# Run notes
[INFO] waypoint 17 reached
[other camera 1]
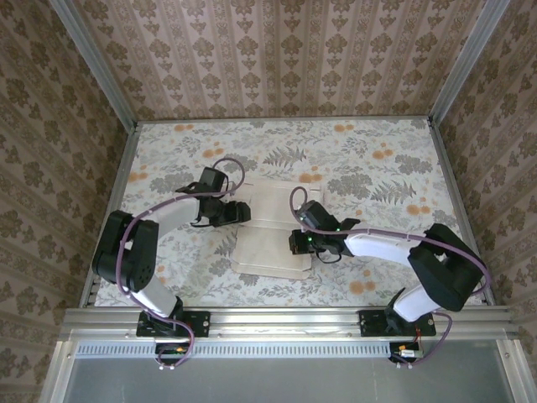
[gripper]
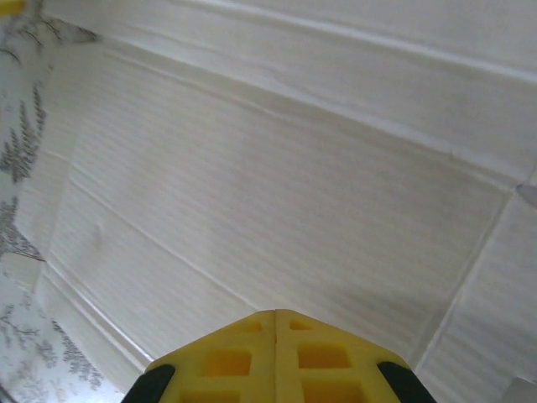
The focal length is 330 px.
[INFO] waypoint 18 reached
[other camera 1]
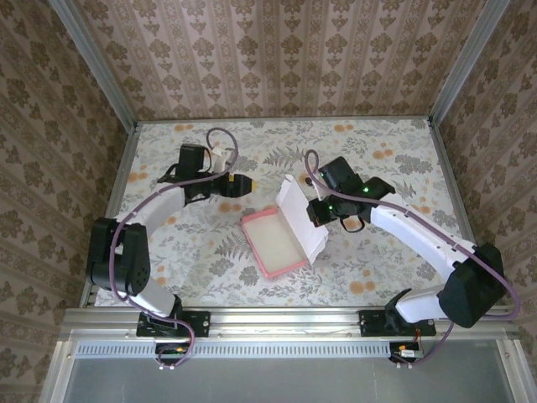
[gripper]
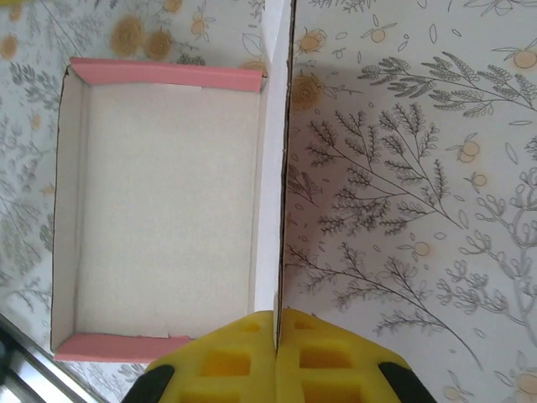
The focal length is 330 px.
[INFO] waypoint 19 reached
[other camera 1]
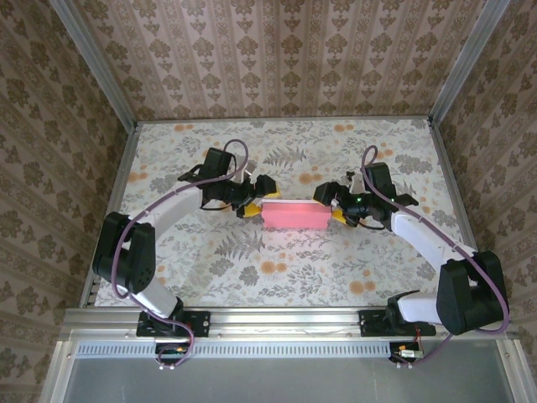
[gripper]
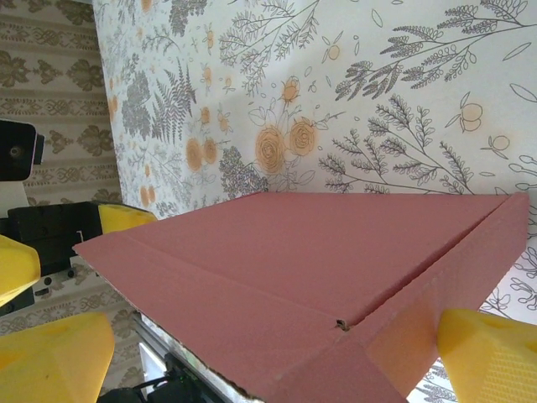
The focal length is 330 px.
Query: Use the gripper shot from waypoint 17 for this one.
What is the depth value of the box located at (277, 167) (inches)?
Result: 4.9 in
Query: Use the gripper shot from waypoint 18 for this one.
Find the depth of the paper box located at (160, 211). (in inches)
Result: 9.7 in
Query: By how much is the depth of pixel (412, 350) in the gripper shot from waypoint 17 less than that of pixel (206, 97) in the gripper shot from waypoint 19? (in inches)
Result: 9.9 in
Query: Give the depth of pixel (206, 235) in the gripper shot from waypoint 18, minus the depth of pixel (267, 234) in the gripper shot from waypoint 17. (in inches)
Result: 4.7 in
